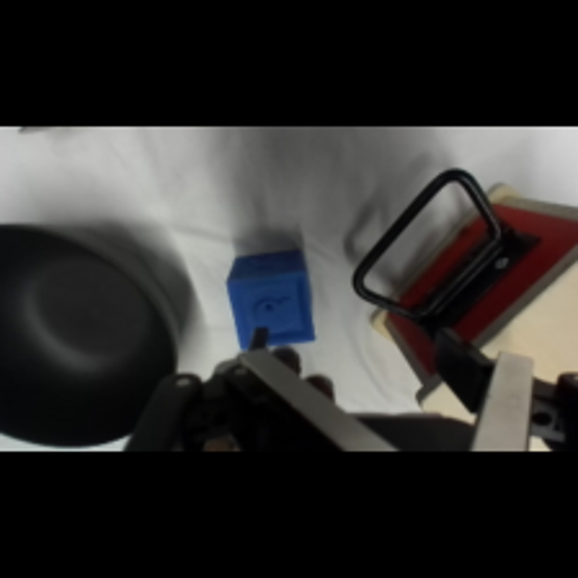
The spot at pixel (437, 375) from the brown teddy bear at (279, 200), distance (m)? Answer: I don't see the brown teddy bear anywhere in the frame.
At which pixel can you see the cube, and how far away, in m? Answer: (272, 295), 0.211 meters
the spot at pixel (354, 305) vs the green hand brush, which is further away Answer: This photo doesn't show any green hand brush.
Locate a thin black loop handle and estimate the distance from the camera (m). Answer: (427, 241), 0.250 meters
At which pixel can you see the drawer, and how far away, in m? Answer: (535, 339), 0.170 meters
